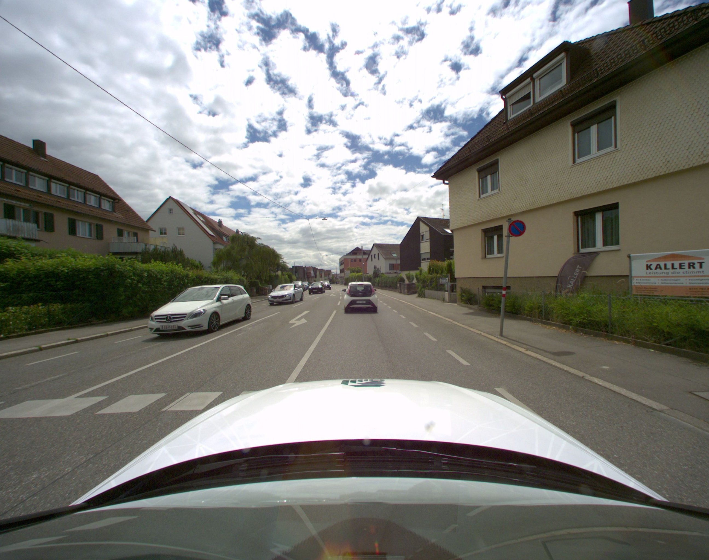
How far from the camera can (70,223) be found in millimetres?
19980

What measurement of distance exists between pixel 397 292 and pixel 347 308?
18471 mm

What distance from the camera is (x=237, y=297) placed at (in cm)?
1051

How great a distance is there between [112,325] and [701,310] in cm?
1693

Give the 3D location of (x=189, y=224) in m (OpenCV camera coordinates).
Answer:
(-23.94, -7.42, 37.33)

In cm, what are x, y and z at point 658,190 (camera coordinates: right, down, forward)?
(797, -232, 708)

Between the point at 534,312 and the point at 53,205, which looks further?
the point at 53,205

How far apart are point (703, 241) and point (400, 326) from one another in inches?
302

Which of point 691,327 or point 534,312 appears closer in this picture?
point 691,327

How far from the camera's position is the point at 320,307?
14.9m

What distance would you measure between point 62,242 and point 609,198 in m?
31.4

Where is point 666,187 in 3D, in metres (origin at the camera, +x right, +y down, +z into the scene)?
(8.01, -2.35, 6.93)

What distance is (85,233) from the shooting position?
21.4m

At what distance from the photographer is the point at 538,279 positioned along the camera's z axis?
10.1m

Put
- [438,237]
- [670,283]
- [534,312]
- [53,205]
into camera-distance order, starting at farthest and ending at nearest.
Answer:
[438,237] → [53,205] → [534,312] → [670,283]

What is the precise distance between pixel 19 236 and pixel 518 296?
82.8ft

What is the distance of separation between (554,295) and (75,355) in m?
12.4

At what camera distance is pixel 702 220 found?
6.39m

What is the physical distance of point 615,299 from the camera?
20.9 ft

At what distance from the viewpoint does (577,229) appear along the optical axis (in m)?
9.01

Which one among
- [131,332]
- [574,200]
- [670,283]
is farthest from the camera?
[131,332]

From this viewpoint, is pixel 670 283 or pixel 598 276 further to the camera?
pixel 598 276

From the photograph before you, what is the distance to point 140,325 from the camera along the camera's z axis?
10.5 m
